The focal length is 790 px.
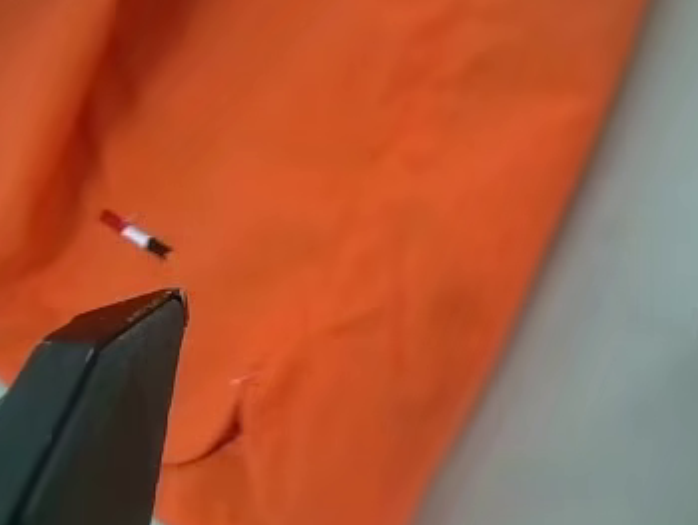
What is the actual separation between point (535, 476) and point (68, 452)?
0.265 ft

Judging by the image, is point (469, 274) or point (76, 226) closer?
point (469, 274)

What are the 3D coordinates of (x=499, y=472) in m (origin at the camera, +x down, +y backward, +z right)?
(0.034, -0.127, 0.025)

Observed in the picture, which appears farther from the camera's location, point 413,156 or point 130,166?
point 130,166

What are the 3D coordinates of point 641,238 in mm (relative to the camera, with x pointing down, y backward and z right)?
(-4, -125, 47)

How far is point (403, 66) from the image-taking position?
145mm

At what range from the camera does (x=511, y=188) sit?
0.13 metres

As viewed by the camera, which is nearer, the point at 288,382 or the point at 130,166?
the point at 288,382

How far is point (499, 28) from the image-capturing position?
0.13m

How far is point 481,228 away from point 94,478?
77 mm

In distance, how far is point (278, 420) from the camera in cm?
13.7

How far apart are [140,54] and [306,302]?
9.8cm

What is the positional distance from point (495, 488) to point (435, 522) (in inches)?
0.48

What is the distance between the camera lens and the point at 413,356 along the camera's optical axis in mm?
130

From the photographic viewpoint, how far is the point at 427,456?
0.424 feet

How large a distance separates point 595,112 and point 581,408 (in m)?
0.05

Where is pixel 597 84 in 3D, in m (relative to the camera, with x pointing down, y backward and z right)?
(-0.029, -0.126, 0.040)

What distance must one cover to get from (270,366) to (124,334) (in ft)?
0.20

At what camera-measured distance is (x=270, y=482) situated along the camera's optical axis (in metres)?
0.14

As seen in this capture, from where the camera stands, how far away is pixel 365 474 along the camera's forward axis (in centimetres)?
13.1

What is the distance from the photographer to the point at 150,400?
0.09 metres
